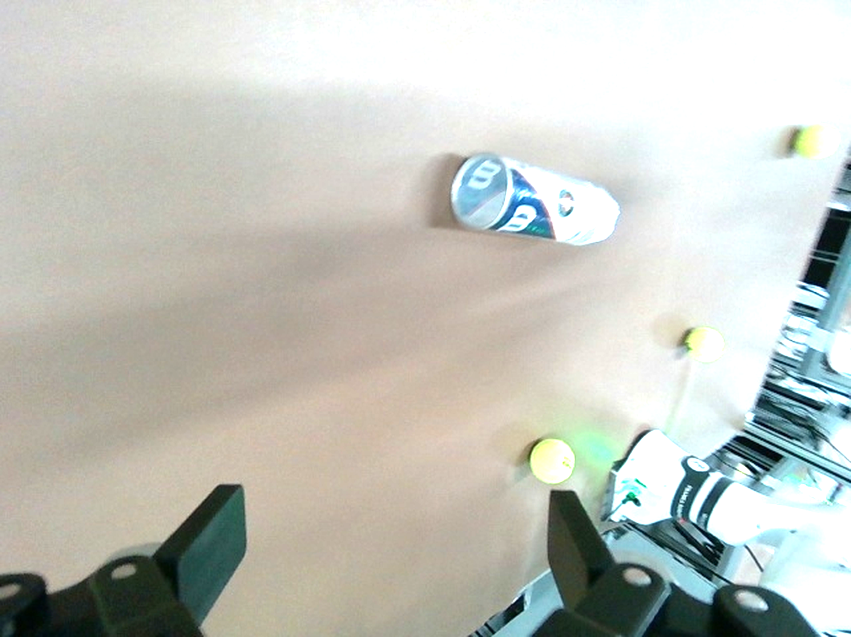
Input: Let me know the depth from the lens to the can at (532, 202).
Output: 508 millimeters
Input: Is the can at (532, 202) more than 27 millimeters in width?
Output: yes
